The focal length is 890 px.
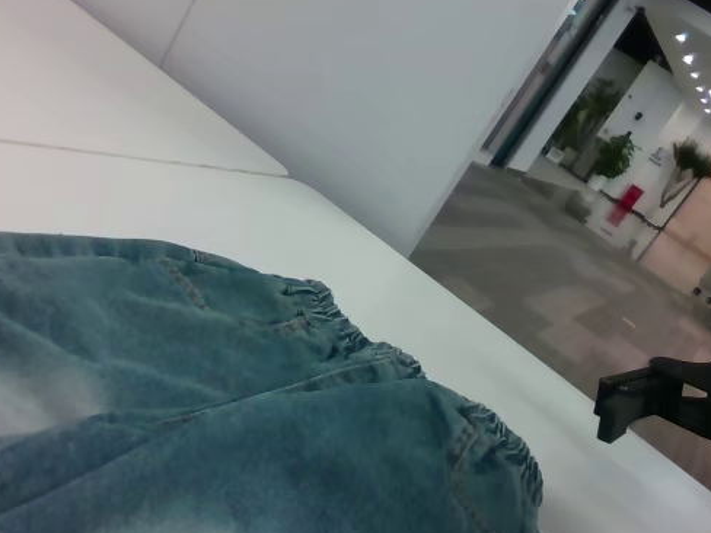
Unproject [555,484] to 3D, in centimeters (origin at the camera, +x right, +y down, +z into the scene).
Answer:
(13.7, 14.9, 60.6)

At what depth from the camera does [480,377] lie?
71.3cm

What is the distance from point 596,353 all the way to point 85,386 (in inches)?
140.54

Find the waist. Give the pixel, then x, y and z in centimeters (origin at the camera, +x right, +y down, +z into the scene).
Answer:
(395, 361), at (2.5, 5.9, 54.5)

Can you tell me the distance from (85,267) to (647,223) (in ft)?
19.050

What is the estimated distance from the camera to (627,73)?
5.848 meters

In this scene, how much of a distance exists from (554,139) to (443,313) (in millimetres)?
5436

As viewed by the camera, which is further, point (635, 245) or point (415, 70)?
point (635, 245)

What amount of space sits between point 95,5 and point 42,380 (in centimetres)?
83.4

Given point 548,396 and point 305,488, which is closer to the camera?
point 305,488

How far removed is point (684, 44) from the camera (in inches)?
225.80

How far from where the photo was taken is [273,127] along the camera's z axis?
1.027 metres

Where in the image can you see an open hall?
(598, 258)

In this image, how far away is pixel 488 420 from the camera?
0.505 meters

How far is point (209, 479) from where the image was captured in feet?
1.151

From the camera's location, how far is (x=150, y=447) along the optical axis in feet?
1.071

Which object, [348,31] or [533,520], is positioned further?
[348,31]

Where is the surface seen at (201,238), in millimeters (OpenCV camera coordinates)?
(-111, -21, 645)

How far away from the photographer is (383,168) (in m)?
0.983
